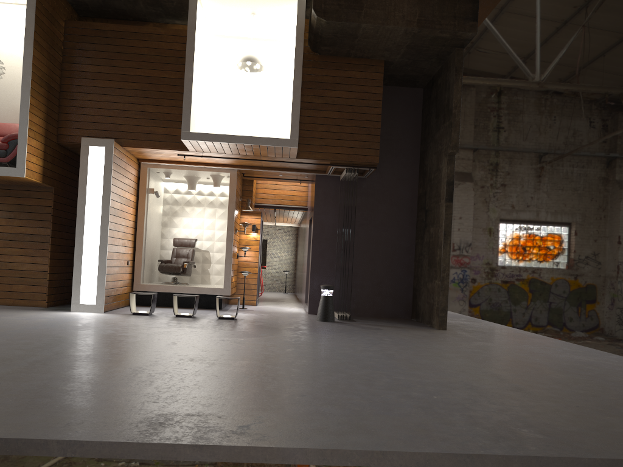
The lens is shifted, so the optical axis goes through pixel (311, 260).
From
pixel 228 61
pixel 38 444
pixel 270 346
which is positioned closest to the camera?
pixel 38 444

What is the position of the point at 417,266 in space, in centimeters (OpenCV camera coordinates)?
(226, 12, 1154)

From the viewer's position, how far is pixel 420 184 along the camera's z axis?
11.7m

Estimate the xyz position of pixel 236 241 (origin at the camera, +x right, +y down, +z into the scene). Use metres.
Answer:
(-1.72, -0.43, 12.47)

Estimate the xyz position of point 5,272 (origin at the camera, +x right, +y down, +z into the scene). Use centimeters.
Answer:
(-561, 21, 989)

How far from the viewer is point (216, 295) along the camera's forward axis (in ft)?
37.9

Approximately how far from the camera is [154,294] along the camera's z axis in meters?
9.61

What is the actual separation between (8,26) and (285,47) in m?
5.17

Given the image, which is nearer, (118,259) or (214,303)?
(118,259)

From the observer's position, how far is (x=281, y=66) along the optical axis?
11.0 metres

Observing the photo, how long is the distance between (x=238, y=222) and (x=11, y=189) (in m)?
4.63

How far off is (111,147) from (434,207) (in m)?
6.08

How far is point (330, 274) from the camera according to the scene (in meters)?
11.7

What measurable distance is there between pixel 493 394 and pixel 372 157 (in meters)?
6.53

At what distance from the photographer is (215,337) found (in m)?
7.22

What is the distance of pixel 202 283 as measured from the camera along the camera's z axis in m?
13.0

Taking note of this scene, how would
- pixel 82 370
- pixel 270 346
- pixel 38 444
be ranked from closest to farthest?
1. pixel 38 444
2. pixel 82 370
3. pixel 270 346

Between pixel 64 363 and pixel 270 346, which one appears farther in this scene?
pixel 270 346

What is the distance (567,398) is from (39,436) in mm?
4041

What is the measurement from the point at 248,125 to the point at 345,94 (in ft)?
6.87

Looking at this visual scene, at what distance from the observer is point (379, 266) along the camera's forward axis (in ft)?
38.5

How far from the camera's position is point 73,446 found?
2.90 meters

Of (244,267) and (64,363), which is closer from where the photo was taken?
(64,363)
